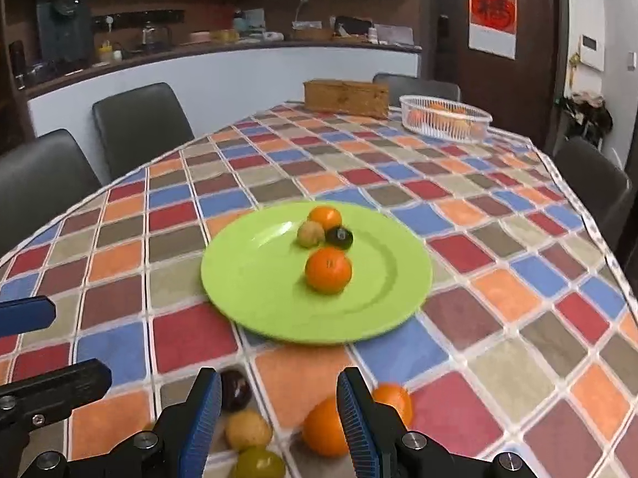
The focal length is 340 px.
- Going by the picture alone, is the small orange located at (327, 270) up or down from the dark round fruit located at (235, 386)? One word.
- up
- Considering only width, is the small orange located at (327, 270) narrow enough to pass between fingers opened to 9 cm?
- yes
- Would carrying the green plate located at (253, 262) to the dark round fruit located at (235, 386) move it farther from the camera or closer to the camera?
- closer
